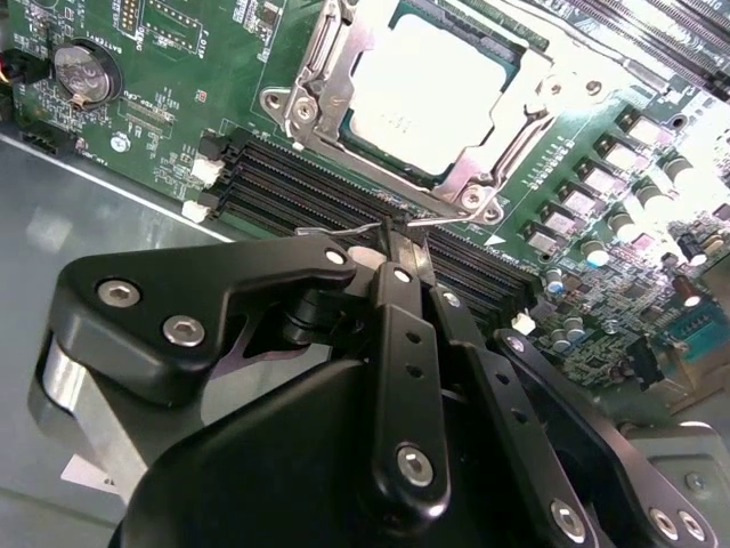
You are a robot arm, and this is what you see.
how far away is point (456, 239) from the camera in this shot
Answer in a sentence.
From the look of it, point (456, 239) is 0.190 meters from the camera.
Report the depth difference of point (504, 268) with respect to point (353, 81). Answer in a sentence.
Subtracting the depth of point (353, 81) from that of point (504, 268) gives 0.044 meters.
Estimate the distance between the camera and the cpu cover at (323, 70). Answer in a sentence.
The camera is separated from the cpu cover at (323, 70) by 0.150 meters.
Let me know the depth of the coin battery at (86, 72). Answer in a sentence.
In this image, the depth of the coin battery at (86, 72) is roughly 0.161 meters.
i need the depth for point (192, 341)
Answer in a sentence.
From where the picture was taken, point (192, 341) is about 0.072 meters away.
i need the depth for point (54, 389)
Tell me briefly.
Point (54, 389) is at a depth of 0.076 meters.
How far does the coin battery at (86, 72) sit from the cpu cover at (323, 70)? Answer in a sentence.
The straight-line distance between the cpu cover at (323, 70) and the coin battery at (86, 72) is 0.088 meters.
